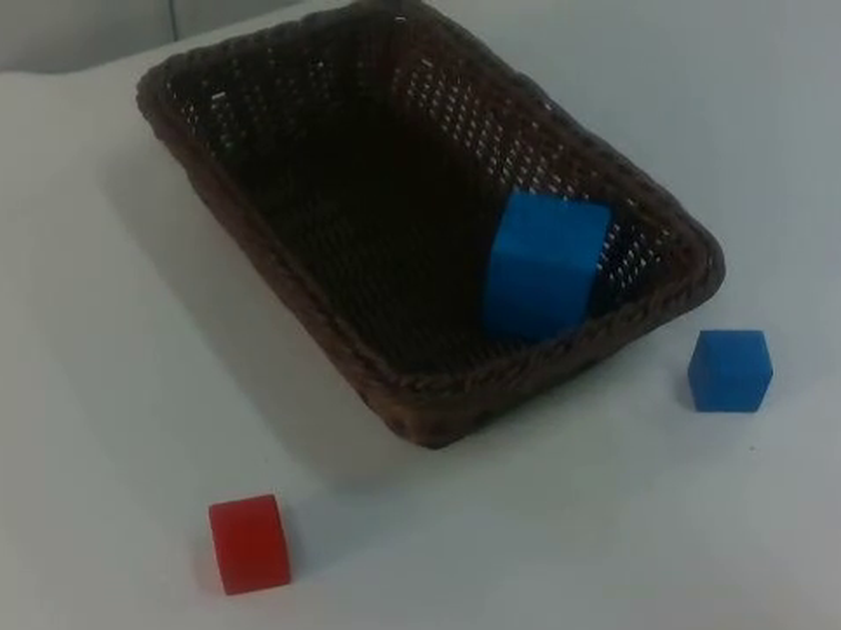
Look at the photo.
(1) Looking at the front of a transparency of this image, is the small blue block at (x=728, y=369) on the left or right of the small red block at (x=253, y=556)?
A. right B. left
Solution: A
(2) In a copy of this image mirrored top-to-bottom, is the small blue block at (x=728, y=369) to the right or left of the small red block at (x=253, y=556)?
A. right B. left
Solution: A
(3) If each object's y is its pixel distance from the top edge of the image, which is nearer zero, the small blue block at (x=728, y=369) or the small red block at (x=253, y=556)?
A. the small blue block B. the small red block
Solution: A
